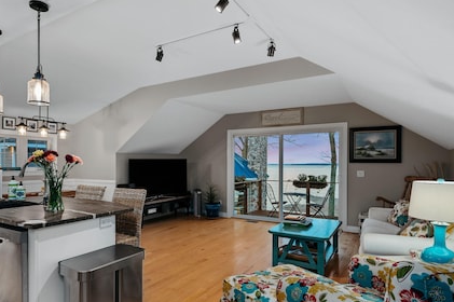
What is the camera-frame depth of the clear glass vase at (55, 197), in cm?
237.3
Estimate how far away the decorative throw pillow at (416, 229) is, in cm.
308.4
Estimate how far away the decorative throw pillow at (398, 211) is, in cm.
404.7
